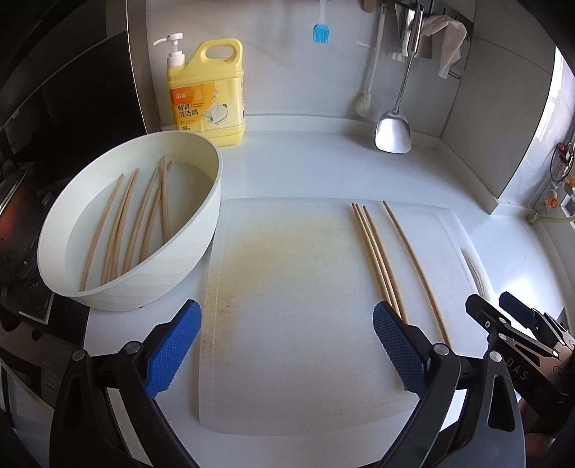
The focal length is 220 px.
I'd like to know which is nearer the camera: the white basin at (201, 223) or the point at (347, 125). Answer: The white basin at (201, 223)
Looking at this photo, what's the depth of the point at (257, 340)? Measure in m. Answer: 0.184 metres
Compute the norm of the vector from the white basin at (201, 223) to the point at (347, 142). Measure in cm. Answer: 38.5 centimetres
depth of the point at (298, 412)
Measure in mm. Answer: 145 millimetres
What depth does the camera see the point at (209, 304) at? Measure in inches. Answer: 8.0 inches
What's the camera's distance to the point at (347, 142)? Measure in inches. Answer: 17.5 inches
